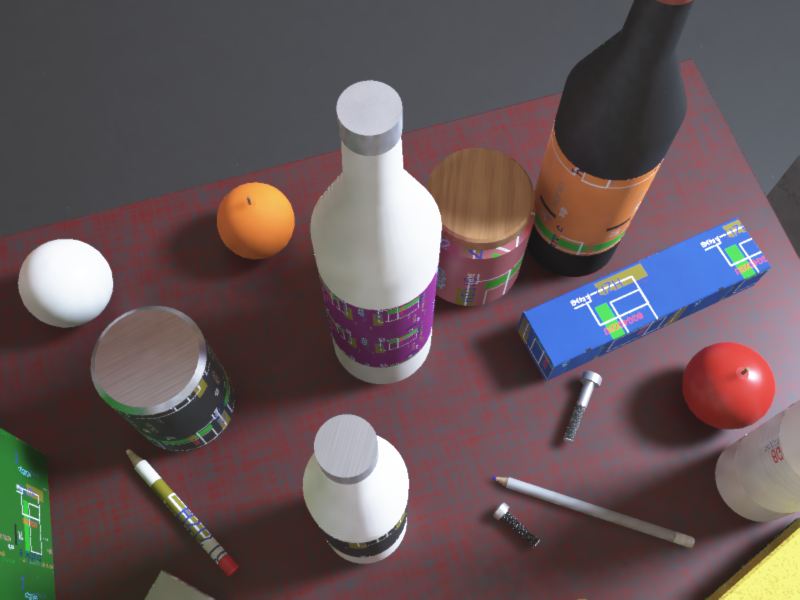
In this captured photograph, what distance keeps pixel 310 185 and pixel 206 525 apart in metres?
0.29

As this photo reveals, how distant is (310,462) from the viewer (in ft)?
1.59

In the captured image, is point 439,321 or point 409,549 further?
point 439,321

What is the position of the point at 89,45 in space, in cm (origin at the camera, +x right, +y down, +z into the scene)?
(-68.6, -56.2, 189.5)

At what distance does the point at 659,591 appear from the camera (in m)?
0.59

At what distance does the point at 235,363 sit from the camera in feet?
2.16

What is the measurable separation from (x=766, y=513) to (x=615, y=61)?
0.33 metres

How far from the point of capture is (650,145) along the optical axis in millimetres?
516

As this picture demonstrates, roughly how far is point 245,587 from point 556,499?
227mm

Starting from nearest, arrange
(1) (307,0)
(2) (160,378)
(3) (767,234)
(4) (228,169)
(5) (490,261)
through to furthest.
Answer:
(2) (160,378) < (5) (490,261) < (3) (767,234) < (4) (228,169) < (1) (307,0)

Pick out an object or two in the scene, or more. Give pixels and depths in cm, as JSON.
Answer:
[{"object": "box", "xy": [641, 298], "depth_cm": 64.1}, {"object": "ball", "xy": [65, 283], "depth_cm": 61.8}]

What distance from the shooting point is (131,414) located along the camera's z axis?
1.757 ft

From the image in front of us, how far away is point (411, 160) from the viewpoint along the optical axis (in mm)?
730

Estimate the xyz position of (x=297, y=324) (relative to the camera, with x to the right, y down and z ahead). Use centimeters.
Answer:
(-8.0, 1.9, 67.2)

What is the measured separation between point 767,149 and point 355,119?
162.5 centimetres

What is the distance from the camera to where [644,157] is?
1.729 feet

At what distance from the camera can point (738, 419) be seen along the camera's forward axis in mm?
599
